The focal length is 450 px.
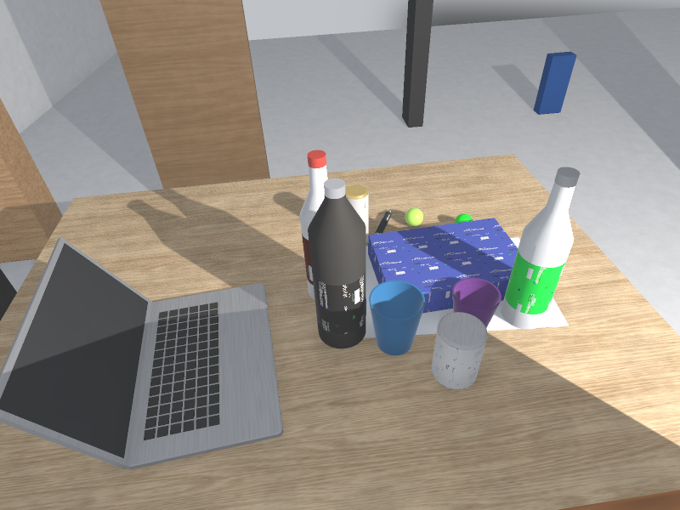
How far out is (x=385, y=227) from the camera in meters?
1.056

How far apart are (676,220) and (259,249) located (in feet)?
6.709

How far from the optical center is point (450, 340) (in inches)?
26.17

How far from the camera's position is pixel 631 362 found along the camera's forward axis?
0.753 meters

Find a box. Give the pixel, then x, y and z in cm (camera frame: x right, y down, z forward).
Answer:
(444, 257), at (20.6, 0.6, 88.9)

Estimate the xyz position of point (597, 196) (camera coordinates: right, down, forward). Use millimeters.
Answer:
(1294, -292, 2259)

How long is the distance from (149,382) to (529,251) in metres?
0.655

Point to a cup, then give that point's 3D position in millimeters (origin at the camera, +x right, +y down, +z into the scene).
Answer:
(476,298), at (249, 80, 823)

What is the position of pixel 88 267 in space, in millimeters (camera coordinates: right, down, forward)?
(-435, 21, 779)

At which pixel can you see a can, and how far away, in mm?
(458,350), 660 mm

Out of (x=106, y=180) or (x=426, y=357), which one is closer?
(x=426, y=357)

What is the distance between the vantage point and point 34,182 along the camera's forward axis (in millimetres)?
1928

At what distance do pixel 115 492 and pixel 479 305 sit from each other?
0.647 m

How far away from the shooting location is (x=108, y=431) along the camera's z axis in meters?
0.639

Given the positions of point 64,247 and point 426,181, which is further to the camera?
point 426,181

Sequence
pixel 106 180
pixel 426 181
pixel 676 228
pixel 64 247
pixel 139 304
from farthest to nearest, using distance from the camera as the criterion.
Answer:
pixel 106 180
pixel 676 228
pixel 426 181
pixel 139 304
pixel 64 247

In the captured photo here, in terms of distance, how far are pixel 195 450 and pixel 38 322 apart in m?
0.285

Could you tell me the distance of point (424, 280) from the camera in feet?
2.760

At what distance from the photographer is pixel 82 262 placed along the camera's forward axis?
773mm

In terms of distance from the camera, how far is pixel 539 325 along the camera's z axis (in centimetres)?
81.6
